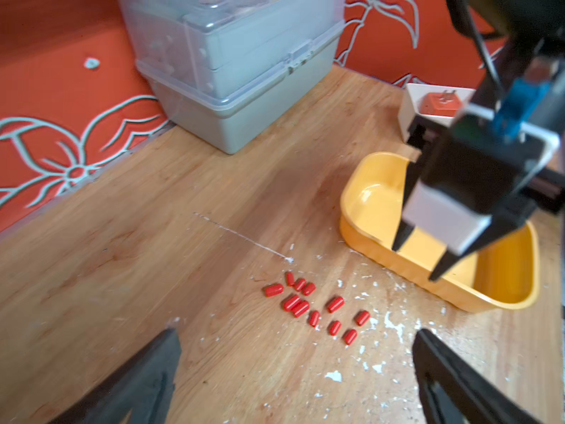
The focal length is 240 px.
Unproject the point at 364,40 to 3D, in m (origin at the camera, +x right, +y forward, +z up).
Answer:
(0.238, 0.658, 0.460)

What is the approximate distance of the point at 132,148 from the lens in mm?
489

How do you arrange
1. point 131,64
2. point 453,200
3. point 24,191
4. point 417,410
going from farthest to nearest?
point 131,64, point 24,191, point 417,410, point 453,200

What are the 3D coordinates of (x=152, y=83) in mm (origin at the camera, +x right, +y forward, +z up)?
(-242, 448, 225)

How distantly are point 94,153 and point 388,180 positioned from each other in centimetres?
52.9

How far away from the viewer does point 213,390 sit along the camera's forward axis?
0.877 ft

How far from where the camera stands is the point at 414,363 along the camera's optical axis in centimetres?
9.4

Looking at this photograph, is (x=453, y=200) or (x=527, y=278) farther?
(x=527, y=278)

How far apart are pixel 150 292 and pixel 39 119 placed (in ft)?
0.964

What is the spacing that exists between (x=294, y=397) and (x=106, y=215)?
14.49 inches

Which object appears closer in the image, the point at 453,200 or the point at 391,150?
the point at 453,200

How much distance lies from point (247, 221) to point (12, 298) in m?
0.308

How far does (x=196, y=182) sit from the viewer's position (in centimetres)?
42.8

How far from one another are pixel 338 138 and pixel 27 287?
1.771ft

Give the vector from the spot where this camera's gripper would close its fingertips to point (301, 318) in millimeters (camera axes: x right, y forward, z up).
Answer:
(21, 210, -79)

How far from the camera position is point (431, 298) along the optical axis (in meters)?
0.319

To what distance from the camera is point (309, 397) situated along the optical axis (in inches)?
10.35

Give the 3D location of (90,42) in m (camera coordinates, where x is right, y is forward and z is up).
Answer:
(-0.292, 0.368, 0.242)

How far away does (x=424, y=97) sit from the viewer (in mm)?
505

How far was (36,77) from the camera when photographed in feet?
1.114

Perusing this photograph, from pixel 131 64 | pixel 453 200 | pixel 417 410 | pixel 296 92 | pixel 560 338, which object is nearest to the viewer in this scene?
pixel 453 200

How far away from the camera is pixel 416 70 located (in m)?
0.634

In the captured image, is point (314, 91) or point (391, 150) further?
point (314, 91)

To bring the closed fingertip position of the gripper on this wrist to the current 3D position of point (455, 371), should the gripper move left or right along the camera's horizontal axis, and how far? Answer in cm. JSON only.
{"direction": "right", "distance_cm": 4.7}

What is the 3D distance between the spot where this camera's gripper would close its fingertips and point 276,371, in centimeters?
21.7

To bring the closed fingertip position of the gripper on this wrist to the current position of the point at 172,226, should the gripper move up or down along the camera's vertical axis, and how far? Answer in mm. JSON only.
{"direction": "up", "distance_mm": 27}

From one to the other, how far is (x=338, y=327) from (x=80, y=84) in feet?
1.665
